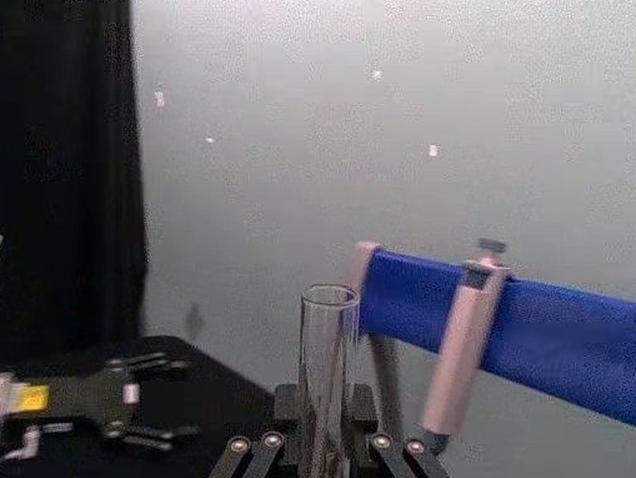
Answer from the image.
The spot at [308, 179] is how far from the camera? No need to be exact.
66 centimeters.
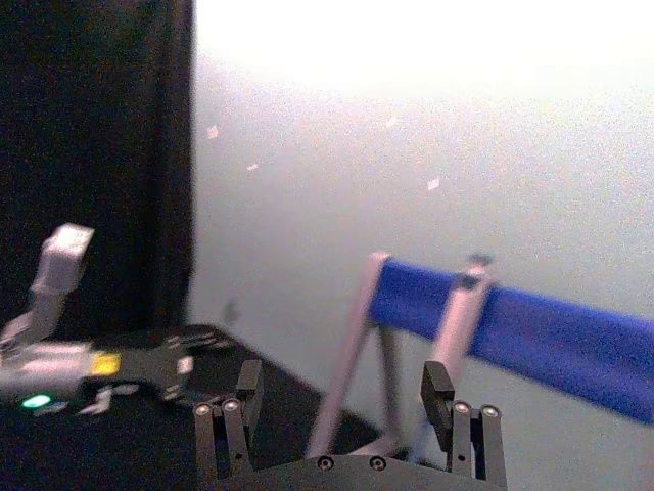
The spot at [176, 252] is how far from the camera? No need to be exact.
102 centimeters.
